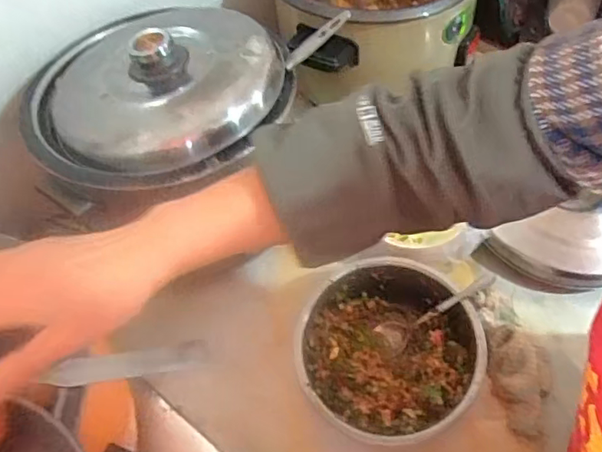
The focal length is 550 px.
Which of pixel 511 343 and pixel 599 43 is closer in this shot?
pixel 599 43

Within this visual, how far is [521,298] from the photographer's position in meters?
0.735

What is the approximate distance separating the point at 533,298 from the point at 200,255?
53.3 centimetres

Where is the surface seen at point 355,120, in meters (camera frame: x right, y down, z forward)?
(0.037, -0.071, 0.359)

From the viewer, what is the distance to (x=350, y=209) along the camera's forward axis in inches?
14.46

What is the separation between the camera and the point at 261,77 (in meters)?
0.623

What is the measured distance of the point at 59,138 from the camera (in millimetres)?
611

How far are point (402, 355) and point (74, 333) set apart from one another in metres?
0.431

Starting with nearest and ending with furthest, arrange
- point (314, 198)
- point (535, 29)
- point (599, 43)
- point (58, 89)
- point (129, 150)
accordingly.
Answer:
point (599, 43) < point (314, 198) < point (129, 150) < point (58, 89) < point (535, 29)

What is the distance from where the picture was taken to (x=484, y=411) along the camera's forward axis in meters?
0.649

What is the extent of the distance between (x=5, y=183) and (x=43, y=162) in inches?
7.87

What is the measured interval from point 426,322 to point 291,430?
0.203 metres

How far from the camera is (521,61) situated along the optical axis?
1.046ft

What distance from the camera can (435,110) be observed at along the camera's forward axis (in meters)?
0.341

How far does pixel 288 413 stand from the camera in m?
0.701

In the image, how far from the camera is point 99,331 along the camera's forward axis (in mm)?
362

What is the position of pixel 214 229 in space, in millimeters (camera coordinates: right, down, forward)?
(-54, 0, 364)

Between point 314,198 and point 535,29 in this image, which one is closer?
point 314,198

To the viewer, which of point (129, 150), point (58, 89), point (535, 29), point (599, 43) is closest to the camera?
point (599, 43)

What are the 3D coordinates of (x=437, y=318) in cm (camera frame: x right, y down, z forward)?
(16.7, 11.0, 66.9)

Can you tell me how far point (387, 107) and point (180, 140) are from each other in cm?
28.0

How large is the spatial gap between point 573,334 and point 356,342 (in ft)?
0.919

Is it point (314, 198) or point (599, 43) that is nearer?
point (599, 43)
